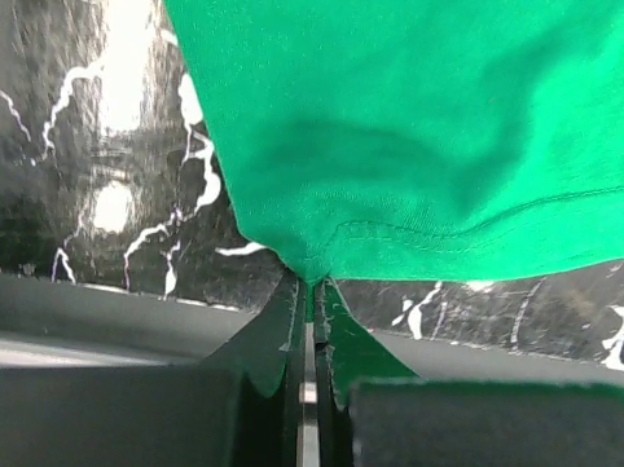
Which one is more in the foreground, the spot at (401,86) or the spot at (607,293)?
Answer: the spot at (401,86)
Which one is more in the foreground, the spot at (285,259) or the spot at (97,45)?
Answer: the spot at (97,45)
What's the length of the vector from the spot at (356,3) to the spot at (495,149)?
Answer: 53 mm
Please tell me the depth of the spot at (445,192) as seen from the camera.
Answer: 140 mm
What's the distance to the spot at (495,149) from the camera position?
Answer: 136 mm
Find the depth of the spot at (356,3).
Answer: 121 mm
